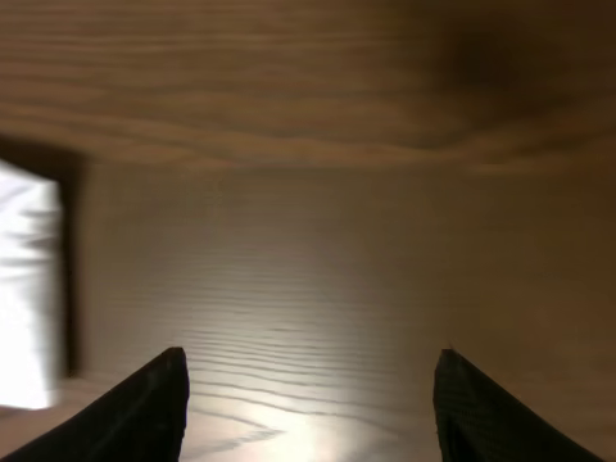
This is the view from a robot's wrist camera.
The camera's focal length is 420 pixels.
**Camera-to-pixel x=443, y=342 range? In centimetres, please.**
27.2 centimeters

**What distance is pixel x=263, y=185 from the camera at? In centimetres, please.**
28.0 centimeters

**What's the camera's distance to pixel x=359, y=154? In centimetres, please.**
27.1 centimeters

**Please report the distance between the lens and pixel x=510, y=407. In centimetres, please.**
6.8 centimeters

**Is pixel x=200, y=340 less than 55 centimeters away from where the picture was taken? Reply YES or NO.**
YES

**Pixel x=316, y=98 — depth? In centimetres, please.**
27.2 centimeters

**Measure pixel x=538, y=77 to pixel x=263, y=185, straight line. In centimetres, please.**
18.6 centimeters

